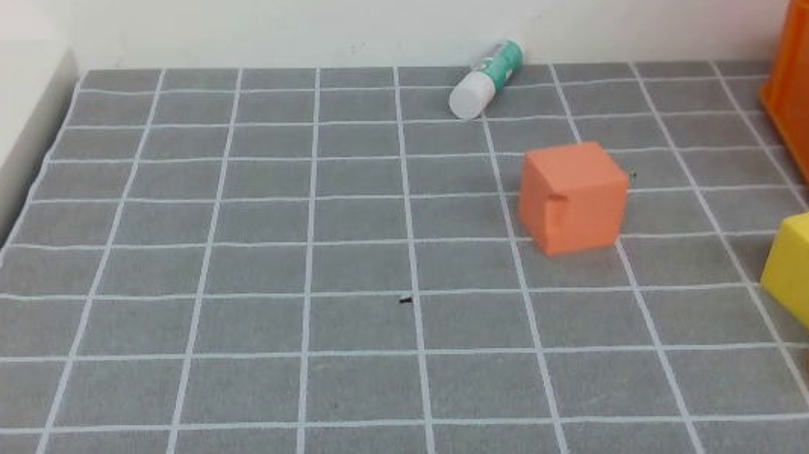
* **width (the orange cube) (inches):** 2.0
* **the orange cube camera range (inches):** 16.4
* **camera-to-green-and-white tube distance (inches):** 21.0
